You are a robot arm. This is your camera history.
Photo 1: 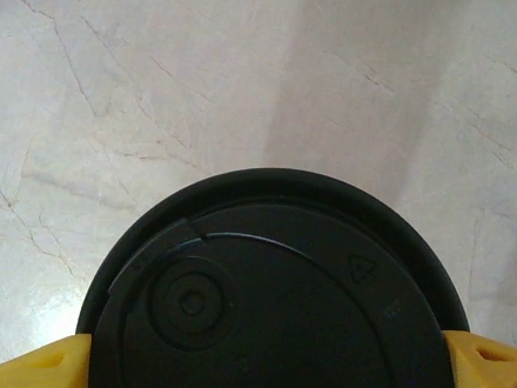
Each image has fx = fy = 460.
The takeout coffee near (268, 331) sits 8.7 cm from the camera.
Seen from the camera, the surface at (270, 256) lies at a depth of 8.9 cm.
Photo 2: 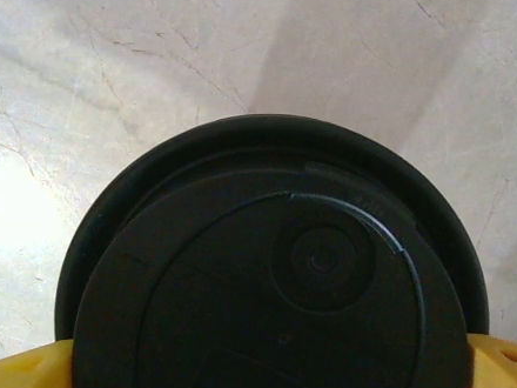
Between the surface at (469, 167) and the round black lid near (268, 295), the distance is 14.9 cm.
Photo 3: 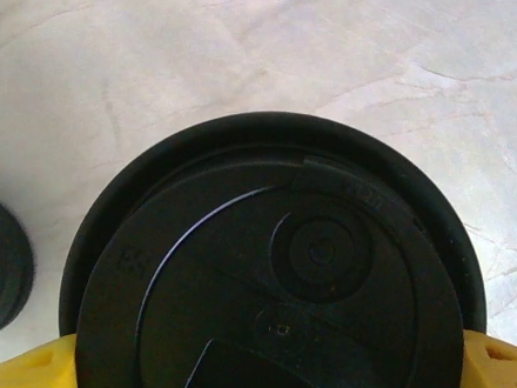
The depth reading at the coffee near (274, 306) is 8.0 cm.
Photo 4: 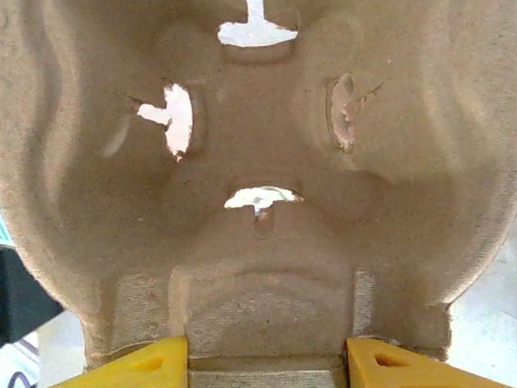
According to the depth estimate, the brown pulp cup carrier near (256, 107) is 13.0 cm from the camera.
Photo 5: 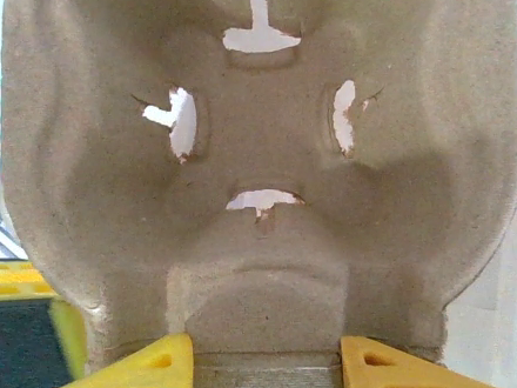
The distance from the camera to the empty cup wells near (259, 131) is 13.3 cm.
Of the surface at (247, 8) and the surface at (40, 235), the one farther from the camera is the surface at (247, 8).
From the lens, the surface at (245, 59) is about 13.3 cm away.
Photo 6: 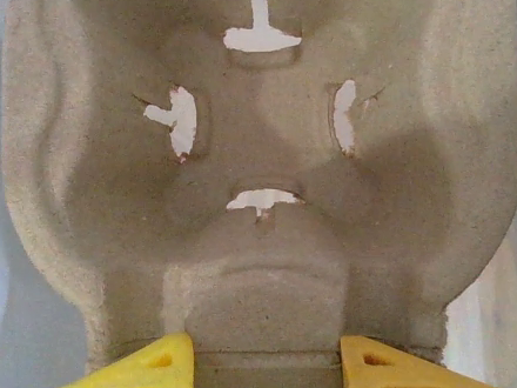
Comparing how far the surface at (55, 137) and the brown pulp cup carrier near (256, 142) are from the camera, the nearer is the surface at (55, 137).
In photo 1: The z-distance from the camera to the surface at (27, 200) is 24.7 cm.
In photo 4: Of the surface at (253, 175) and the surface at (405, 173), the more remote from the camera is the surface at (253, 175).
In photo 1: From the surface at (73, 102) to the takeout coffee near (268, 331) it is 20.2 cm.
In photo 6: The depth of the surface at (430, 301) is 9.1 cm.
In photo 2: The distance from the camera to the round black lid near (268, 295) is 8.1 cm.
